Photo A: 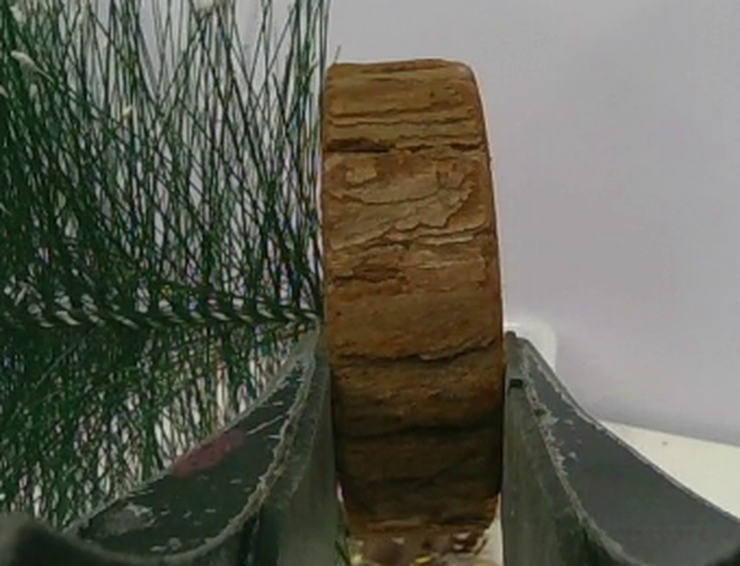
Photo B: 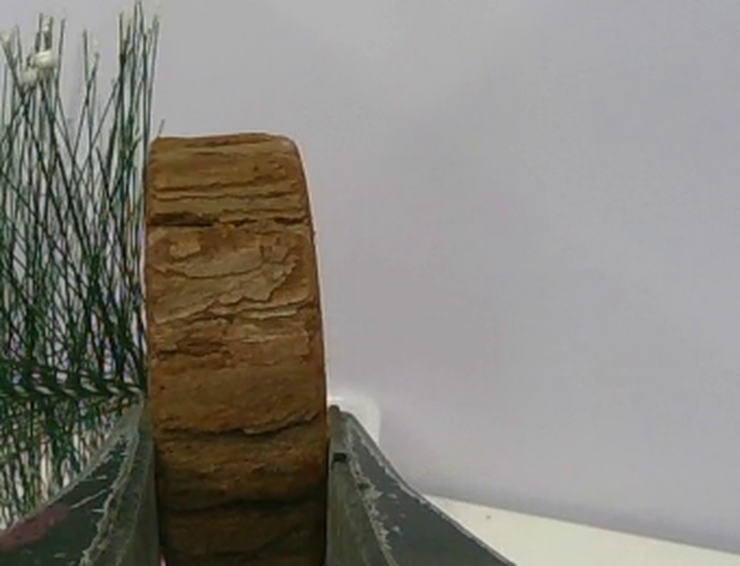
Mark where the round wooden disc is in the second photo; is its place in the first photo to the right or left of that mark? right
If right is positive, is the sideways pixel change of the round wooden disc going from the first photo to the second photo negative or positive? negative
